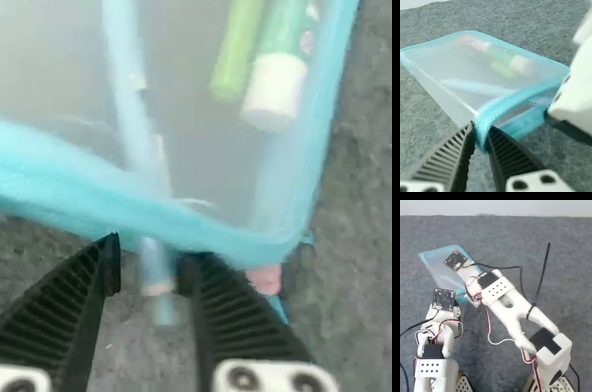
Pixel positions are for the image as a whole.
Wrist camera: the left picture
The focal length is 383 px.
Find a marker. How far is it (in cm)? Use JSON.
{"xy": [236, 43], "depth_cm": 17.7}
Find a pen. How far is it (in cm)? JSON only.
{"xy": [130, 136], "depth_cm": 16.5}
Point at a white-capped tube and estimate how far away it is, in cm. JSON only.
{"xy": [279, 68], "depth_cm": 17.6}
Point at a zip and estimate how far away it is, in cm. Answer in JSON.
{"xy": [70, 189], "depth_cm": 11.8}
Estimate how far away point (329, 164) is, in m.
0.186
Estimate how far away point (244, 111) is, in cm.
17.9
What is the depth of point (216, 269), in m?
0.114
